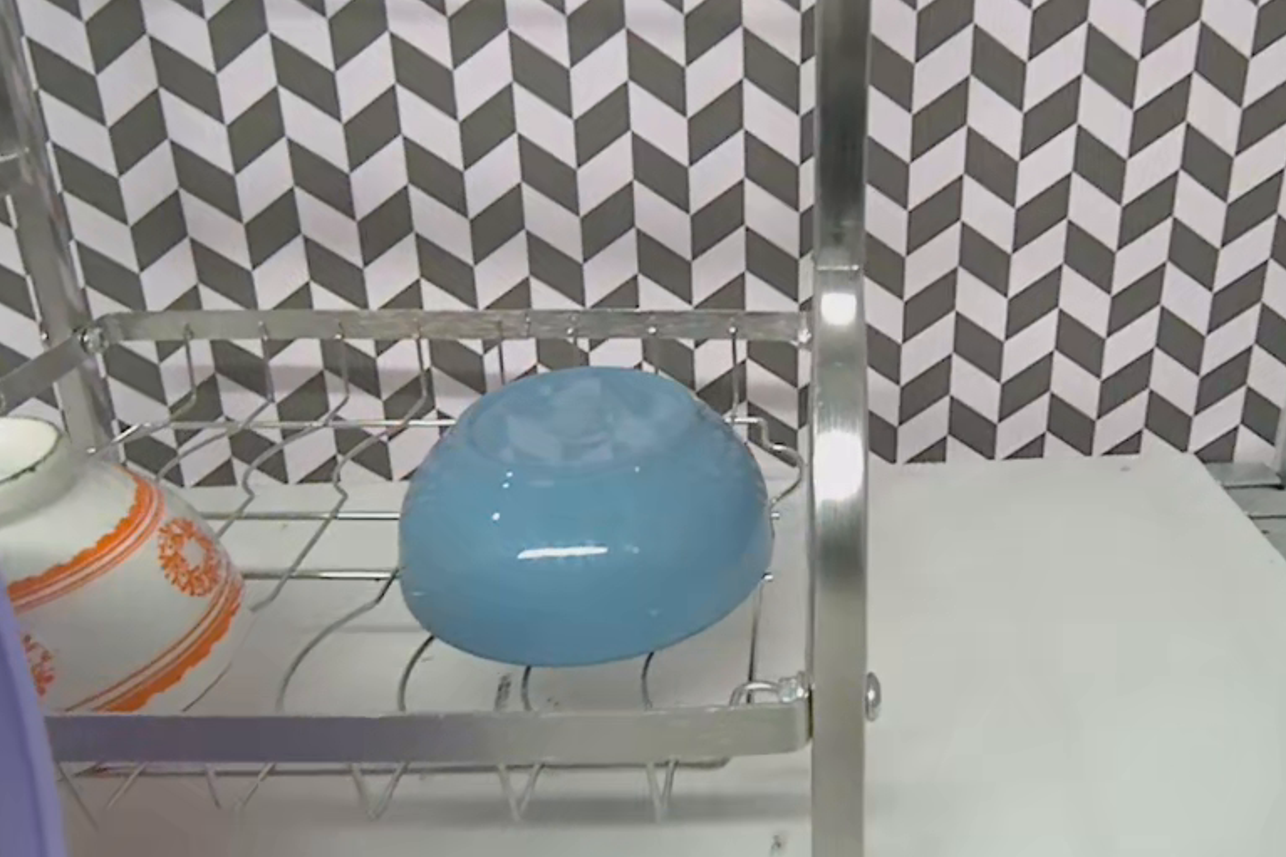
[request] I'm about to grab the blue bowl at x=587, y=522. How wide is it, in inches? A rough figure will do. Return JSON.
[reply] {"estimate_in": 4}
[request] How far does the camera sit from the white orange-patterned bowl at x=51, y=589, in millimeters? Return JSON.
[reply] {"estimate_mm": 265}
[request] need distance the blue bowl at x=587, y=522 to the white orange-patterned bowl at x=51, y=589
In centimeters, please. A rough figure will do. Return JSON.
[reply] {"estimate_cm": 13}
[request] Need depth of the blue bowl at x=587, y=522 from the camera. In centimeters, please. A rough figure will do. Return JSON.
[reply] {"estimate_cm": 30}
